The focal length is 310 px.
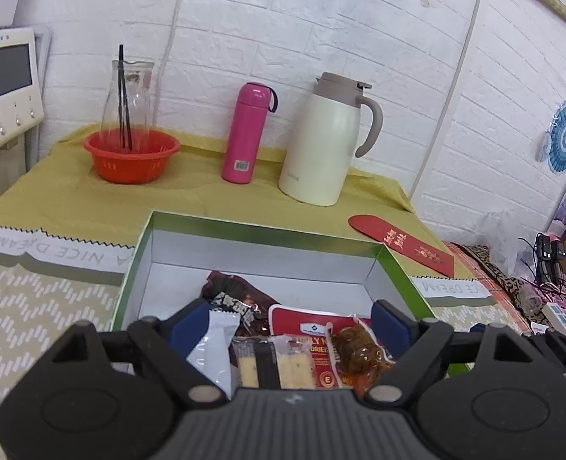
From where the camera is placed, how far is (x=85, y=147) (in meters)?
0.43

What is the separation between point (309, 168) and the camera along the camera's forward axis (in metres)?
0.58

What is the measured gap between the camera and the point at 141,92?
446 millimetres

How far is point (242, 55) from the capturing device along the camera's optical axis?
547 millimetres

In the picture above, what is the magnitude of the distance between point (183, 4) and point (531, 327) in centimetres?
105.6

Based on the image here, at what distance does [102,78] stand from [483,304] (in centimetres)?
84.9

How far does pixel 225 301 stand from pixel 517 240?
3.117 feet

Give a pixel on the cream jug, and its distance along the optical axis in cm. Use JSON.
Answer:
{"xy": [324, 140], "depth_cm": 55.7}

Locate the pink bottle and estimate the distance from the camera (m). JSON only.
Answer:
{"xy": [246, 132], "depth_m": 0.560}

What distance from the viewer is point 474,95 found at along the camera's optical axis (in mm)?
656

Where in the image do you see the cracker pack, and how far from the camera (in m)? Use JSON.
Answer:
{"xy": [273, 362], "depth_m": 0.222}

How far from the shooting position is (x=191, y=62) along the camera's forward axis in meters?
0.54

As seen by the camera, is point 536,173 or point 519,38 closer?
point 519,38

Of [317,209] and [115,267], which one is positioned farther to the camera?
[317,209]

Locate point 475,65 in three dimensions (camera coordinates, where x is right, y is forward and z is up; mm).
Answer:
(502, 610, 437)

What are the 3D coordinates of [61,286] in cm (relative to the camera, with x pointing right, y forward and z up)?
(-23.1, 25.6, -5.8)

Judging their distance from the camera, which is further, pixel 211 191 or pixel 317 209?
pixel 317 209

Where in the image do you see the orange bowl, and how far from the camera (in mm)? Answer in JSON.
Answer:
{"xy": [132, 156], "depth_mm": 433}

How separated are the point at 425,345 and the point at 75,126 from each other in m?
0.74

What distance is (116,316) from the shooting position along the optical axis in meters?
0.18

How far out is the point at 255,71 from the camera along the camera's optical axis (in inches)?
22.42
